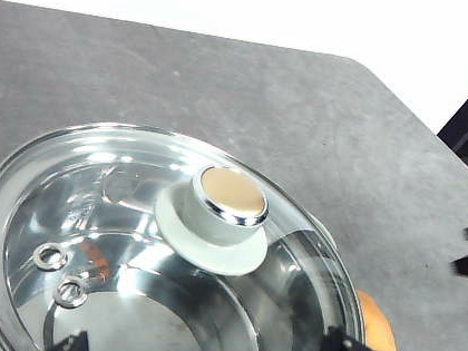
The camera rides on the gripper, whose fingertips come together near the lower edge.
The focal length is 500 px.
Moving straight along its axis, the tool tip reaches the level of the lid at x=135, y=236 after 261 mm.
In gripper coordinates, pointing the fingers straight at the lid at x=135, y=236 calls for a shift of 57 mm left and 63 mm down.
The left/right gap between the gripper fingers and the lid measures 57 mm left.
